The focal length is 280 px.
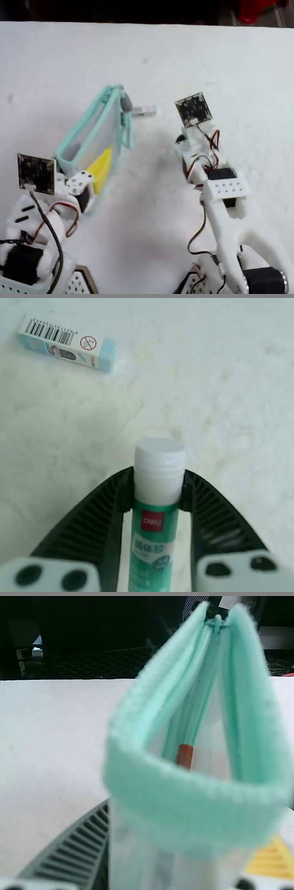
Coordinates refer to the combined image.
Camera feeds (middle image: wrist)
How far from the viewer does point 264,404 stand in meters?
0.23

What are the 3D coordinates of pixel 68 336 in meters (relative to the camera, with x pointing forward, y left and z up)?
(0.208, 0.057, 0.079)

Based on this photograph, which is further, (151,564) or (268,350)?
(268,350)

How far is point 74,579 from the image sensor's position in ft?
0.25

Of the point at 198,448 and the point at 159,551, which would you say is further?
the point at 198,448

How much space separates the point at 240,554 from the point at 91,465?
0.440 ft

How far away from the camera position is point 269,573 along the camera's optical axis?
0.07 meters

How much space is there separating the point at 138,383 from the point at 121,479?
110mm

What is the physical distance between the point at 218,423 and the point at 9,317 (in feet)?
0.60

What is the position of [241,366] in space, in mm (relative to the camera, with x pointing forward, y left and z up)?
(237, -83, 69)

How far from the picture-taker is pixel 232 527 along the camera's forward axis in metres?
0.09

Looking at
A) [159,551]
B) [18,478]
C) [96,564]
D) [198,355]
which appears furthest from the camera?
[198,355]

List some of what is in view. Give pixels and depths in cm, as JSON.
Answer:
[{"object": "glue stick", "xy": [154, 512], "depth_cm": 12.3}]

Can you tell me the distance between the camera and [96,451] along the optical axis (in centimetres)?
19.9

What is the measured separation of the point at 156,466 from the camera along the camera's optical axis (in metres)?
0.12

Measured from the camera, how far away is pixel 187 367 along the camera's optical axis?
0.23m

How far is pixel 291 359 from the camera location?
246 millimetres

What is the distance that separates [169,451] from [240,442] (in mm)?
113
